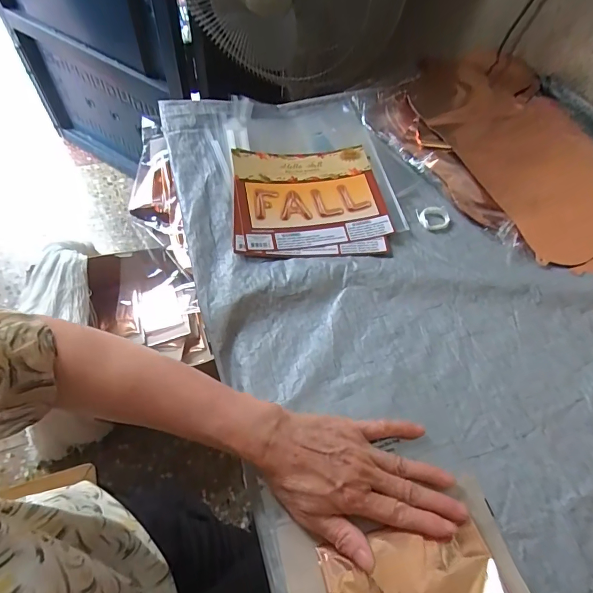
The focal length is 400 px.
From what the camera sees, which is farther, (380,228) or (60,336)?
(380,228)

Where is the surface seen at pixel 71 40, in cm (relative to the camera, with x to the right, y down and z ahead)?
(-70.3, -80.2, 123.7)

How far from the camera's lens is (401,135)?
23.64 inches

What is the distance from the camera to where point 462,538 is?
0.341 m

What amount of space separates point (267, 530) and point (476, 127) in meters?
0.613

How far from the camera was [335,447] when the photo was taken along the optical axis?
0.355 meters

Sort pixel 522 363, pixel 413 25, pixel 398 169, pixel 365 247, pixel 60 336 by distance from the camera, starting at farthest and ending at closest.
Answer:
pixel 413 25, pixel 398 169, pixel 365 247, pixel 522 363, pixel 60 336

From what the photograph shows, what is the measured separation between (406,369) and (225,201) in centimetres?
30.5

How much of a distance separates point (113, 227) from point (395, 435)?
1.355m

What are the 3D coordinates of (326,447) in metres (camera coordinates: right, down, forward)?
(0.027, 0.135, 0.354)

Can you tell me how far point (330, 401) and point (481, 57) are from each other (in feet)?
2.317

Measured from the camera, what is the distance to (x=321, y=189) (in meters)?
0.551

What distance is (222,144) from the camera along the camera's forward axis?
55.9cm

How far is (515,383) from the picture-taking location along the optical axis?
0.424 m

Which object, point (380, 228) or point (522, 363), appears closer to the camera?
point (522, 363)

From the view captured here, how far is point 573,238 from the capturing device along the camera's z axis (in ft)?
1.701

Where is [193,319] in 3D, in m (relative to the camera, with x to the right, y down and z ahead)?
(-0.271, 0.060, 1.037)

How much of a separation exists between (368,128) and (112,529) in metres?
0.625

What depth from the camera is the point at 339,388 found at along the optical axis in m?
0.417

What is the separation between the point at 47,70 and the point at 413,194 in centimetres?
155.2

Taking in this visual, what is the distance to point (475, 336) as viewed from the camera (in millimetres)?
451

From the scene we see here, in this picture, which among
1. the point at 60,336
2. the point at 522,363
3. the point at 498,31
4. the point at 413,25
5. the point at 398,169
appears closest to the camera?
the point at 60,336

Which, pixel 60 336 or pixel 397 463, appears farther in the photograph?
pixel 397 463
